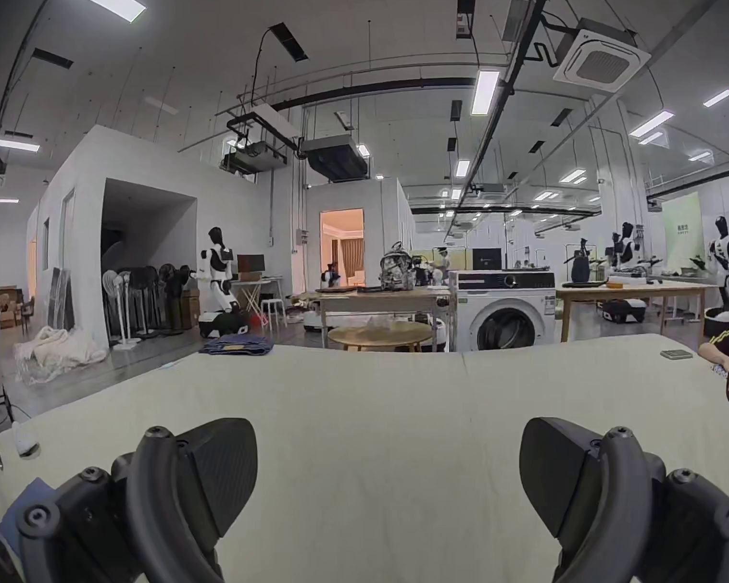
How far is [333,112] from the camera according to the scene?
253.61 inches

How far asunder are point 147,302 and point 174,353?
199.1 cm

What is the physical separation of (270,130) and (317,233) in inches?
113.93

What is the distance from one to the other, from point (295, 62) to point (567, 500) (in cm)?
668.2

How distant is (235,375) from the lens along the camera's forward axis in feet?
2.50

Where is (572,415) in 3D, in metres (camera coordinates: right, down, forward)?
(0.442, 0.269, 0.434)

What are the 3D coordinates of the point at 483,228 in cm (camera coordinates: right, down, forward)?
(370.0, -200.1, 788.6)

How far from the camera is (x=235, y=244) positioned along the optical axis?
17.763 ft

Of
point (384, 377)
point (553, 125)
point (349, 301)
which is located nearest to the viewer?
point (384, 377)

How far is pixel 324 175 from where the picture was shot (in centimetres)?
624.6

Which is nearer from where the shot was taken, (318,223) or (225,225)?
(225,225)

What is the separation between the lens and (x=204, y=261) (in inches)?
133.76

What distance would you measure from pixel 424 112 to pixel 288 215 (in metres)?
4.65

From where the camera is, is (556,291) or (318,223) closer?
(556,291)

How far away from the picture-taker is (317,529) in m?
0.26

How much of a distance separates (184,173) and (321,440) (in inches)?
210.37

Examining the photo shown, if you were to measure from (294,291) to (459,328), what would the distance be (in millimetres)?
5317

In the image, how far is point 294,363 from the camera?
0.91 meters

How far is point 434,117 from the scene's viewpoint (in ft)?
21.79

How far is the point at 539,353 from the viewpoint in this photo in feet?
2.76

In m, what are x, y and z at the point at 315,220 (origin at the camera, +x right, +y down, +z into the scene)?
(-1.280, -1.812, 6.841)

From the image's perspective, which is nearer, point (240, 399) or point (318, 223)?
point (240, 399)

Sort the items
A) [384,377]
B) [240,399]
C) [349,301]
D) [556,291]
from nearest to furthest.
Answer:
[240,399]
[384,377]
[556,291]
[349,301]
